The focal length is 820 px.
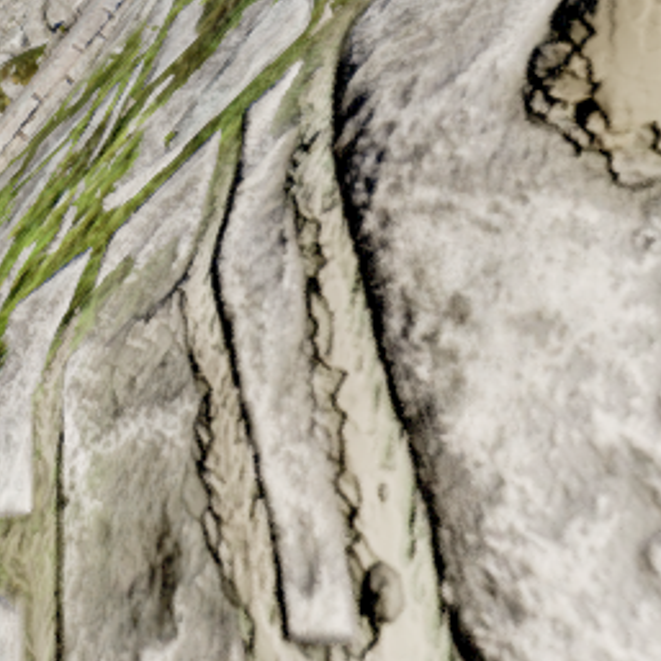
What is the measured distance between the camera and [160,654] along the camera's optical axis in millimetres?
762

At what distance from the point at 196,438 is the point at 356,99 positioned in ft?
1.23

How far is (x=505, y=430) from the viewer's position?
1.98 ft

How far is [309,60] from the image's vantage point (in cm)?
104

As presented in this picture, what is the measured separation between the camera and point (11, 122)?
307cm

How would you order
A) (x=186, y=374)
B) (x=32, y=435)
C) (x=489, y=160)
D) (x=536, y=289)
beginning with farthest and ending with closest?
(x=32, y=435) > (x=186, y=374) > (x=489, y=160) > (x=536, y=289)

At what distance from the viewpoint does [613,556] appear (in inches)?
21.5

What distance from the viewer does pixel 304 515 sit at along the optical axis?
2.29ft

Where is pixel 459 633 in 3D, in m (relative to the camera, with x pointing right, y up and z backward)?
(0.07, -0.18, -0.60)

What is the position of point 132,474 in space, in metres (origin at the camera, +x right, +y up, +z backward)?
(-0.20, -0.14, -0.85)

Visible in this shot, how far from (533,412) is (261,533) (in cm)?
25

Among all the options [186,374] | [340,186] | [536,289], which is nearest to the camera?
[536,289]

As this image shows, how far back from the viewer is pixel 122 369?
2.98 feet

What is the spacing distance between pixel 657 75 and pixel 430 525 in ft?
1.13

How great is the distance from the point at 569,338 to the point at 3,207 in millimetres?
2101

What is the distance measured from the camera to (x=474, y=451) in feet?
2.02

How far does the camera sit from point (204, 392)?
2.66 feet

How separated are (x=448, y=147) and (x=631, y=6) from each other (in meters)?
0.17

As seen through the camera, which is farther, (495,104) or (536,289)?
(495,104)

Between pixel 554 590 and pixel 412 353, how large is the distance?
7.1 inches

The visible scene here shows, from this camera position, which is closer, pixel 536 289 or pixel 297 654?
pixel 536 289

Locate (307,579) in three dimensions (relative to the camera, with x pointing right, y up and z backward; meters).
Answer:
(-0.02, -0.18, -0.68)

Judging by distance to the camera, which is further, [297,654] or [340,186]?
[340,186]
